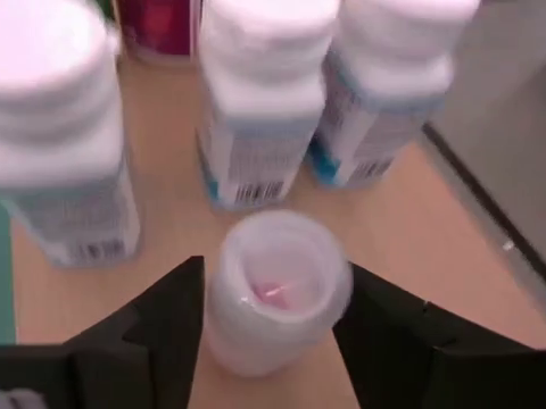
lateral gap to the pale lilac bottle at pixel 273,273:
Right by 0.1 cm
